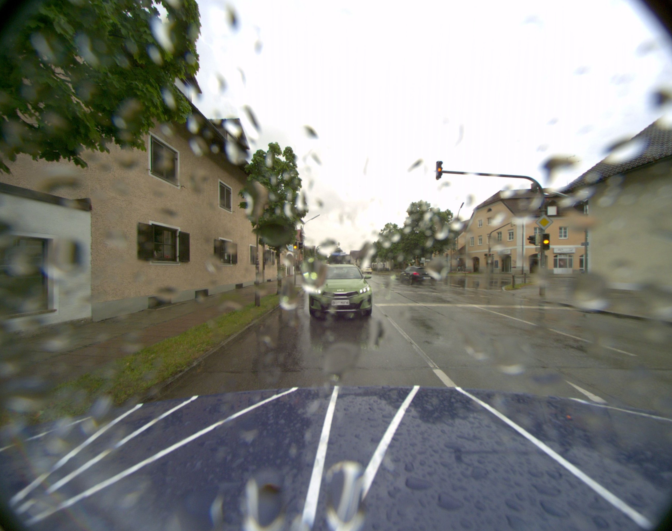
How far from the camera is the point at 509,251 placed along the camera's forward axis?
113 feet

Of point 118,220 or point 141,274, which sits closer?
point 118,220

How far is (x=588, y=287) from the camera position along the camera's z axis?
14.2m

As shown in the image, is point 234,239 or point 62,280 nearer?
point 62,280

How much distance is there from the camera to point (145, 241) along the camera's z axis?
24.2ft

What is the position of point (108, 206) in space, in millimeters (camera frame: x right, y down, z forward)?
(-6076, -1562, 6363)

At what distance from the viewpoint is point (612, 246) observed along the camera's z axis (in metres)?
13.0

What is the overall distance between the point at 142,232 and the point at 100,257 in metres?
1.47

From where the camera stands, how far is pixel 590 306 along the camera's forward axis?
28.9ft

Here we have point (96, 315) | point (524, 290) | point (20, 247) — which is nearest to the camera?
point (20, 247)

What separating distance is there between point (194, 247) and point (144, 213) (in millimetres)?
2536

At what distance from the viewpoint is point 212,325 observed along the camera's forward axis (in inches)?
247

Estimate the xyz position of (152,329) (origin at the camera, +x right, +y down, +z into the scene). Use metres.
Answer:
(-4.66, 1.62, 6.01)

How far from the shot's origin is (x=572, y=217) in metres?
31.6

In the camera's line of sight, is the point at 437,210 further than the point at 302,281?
Yes

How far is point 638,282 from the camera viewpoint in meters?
11.7

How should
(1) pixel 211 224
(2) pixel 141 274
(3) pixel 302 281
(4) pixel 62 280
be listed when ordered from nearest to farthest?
(4) pixel 62 280, (2) pixel 141 274, (1) pixel 211 224, (3) pixel 302 281

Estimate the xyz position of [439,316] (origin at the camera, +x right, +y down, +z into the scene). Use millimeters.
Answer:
(3166, 1568, 7151)

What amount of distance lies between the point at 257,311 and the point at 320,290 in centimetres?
268

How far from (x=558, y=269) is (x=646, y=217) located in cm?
2556

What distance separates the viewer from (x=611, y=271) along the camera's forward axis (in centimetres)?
1293

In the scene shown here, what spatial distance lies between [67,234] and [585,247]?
22472 mm

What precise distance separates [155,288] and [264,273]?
985 centimetres
